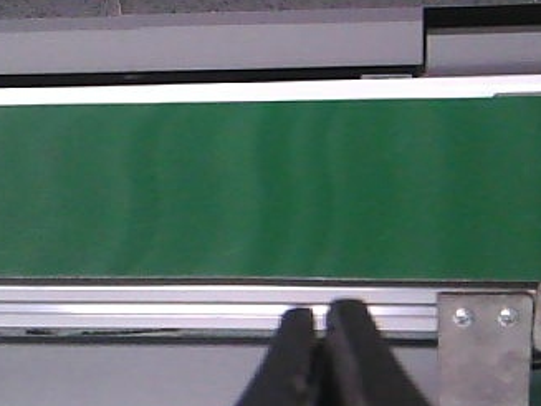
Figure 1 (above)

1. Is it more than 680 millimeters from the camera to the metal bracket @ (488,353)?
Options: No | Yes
No
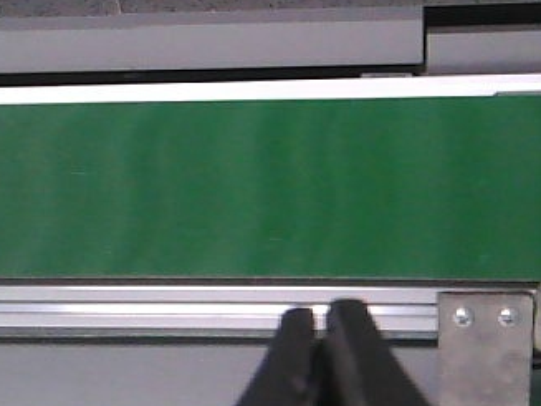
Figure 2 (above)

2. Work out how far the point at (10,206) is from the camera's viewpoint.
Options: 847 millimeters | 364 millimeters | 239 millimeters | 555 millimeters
364 millimeters
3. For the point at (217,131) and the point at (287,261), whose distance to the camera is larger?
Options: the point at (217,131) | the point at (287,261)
the point at (217,131)
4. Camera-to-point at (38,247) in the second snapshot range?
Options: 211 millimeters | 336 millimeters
336 millimeters
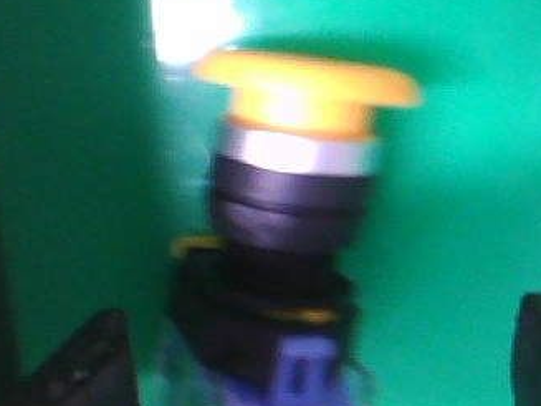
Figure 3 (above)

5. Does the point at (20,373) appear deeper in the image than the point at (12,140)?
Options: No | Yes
No
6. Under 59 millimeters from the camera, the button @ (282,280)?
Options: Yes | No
No
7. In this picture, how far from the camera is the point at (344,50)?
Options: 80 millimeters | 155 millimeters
155 millimeters
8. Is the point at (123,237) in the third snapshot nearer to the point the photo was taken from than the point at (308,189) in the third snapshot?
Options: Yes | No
No
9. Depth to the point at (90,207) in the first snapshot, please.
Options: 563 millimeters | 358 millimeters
358 millimeters
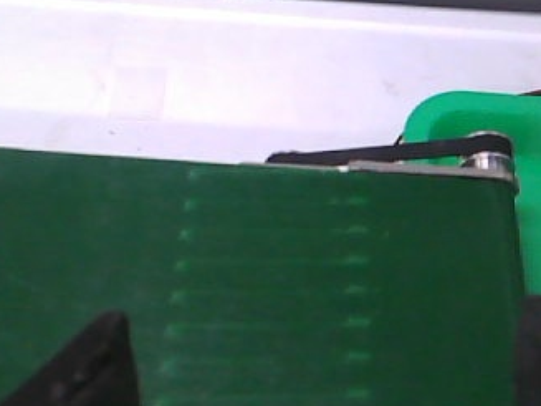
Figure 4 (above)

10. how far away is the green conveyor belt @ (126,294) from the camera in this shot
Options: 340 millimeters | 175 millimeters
340 millimeters
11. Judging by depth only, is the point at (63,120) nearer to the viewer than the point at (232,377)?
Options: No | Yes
No
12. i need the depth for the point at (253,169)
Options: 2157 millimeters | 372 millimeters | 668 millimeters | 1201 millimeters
372 millimeters
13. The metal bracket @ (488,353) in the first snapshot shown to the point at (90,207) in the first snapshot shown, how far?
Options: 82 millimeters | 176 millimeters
176 millimeters
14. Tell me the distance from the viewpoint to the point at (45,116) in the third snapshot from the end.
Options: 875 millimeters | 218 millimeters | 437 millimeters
437 millimeters
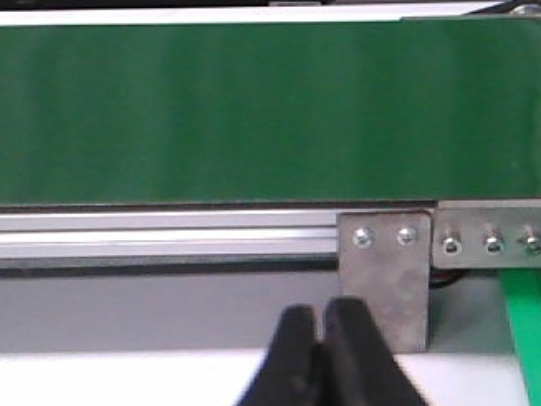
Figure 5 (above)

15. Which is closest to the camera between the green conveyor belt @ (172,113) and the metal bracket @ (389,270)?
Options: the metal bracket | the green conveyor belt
the metal bracket
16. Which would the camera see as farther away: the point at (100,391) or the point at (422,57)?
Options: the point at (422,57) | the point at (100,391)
the point at (422,57)
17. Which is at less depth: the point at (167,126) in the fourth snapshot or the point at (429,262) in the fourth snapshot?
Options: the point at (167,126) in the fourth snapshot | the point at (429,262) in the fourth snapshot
the point at (429,262) in the fourth snapshot
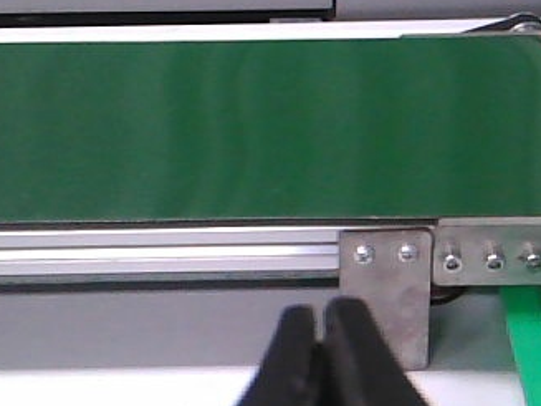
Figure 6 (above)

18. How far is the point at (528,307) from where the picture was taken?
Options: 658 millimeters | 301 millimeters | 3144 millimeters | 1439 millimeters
301 millimeters
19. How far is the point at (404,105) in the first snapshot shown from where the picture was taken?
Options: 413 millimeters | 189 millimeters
413 millimeters
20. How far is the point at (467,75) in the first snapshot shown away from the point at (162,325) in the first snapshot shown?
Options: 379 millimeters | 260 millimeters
379 millimeters
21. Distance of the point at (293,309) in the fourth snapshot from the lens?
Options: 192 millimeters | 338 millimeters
338 millimeters
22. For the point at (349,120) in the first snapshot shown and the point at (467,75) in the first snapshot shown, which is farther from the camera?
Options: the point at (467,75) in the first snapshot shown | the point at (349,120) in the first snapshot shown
the point at (467,75) in the first snapshot shown
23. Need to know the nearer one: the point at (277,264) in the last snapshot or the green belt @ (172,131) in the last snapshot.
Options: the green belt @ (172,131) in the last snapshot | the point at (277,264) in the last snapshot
the point at (277,264) in the last snapshot
